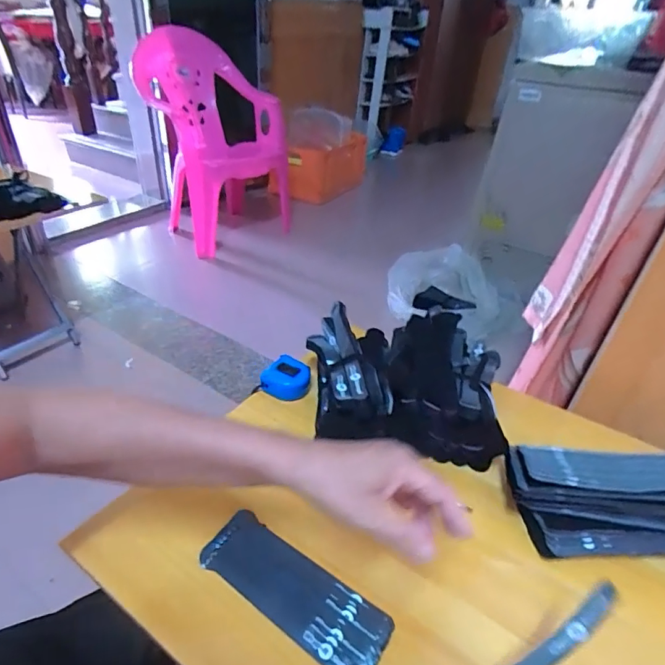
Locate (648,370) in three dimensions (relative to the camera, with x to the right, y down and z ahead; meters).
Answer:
(0.456, 0.061, 0.726)

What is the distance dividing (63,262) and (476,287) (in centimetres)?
184.5

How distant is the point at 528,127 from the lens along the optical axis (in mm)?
1908

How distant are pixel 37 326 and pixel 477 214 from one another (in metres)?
1.790

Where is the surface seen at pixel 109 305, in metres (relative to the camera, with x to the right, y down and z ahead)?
(-0.896, -0.103, 1.787)

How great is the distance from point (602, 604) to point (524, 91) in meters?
1.860

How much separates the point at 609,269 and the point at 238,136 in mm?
2151

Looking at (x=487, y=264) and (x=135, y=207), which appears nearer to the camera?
(x=487, y=264)

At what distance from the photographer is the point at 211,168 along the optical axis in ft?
6.795

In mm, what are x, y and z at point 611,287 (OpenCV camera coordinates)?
(461, -68, 841)

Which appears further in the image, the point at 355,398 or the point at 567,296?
the point at 567,296

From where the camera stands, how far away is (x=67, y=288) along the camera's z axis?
1.869 meters

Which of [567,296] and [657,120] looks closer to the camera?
[657,120]

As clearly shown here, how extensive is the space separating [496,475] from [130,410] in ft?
1.513

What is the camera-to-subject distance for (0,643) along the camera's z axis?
467 millimetres

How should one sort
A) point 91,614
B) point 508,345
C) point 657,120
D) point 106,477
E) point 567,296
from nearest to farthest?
point 106,477 → point 91,614 → point 657,120 → point 567,296 → point 508,345

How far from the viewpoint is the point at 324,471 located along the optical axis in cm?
34.4

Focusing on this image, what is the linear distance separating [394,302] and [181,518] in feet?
5.024

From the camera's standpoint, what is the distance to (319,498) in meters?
0.338

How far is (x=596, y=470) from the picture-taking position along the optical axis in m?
0.524

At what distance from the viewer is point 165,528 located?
1.553 feet

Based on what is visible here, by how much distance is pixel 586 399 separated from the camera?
0.757 meters

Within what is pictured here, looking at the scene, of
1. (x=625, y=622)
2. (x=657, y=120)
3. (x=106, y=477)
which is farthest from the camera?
(x=657, y=120)
